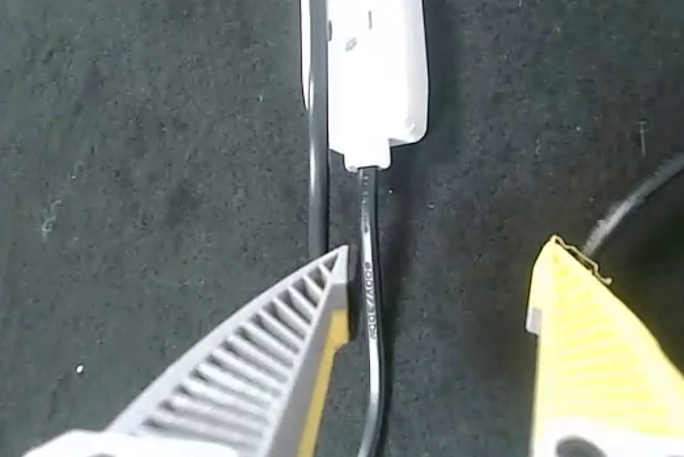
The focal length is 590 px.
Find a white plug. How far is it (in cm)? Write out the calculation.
Position in the image: (378, 87)
Edge pixels: (328, 60), (425, 59)
Span in the image = √((425 − 328)² + (60 − 59)²) = 97 px
Physical span ≈ 2.6 cm
Distance from the camera = focal length × physical span / span in the image = 590 × 2.6 / 97 = 15.8 cm
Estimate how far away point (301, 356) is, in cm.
9.5
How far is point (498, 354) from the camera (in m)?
0.144
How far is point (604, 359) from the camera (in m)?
0.093
